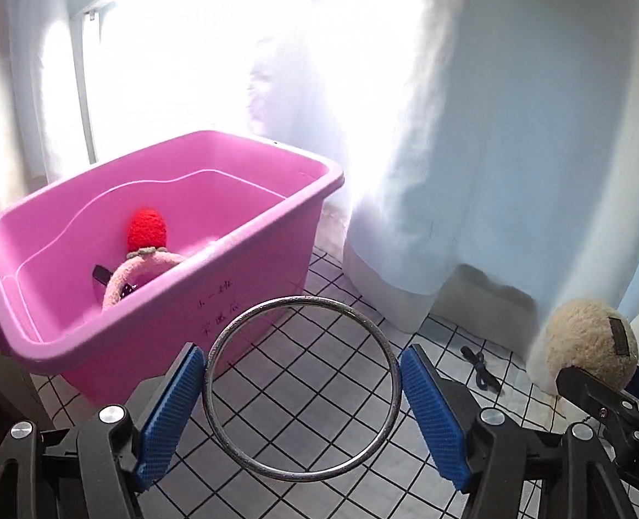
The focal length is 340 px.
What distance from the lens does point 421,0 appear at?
0.738 feet

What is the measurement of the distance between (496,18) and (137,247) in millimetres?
491

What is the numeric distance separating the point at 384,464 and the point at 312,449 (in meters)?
0.076

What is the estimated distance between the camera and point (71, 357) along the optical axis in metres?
0.148

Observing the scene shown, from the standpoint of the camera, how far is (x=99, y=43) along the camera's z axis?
0.381 m

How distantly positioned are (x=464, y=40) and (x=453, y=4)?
0.035 m

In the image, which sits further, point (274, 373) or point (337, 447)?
point (274, 373)

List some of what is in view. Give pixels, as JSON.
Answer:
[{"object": "thin silver bangle", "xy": [301, 388]}]

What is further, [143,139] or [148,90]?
[143,139]

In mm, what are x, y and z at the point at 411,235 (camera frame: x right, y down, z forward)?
(100, -26, 359)

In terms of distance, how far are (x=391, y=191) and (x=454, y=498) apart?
33.3cm

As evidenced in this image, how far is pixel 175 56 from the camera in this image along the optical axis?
0.447 metres

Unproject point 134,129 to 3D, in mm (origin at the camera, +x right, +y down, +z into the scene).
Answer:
(-340, -242, 524)

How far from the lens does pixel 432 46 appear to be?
9.58 inches

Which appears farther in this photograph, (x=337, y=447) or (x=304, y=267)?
(x=304, y=267)

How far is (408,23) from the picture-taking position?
24.8 centimetres

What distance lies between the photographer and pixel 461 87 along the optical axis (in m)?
0.255

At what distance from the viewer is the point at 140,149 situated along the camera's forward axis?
0.376 m
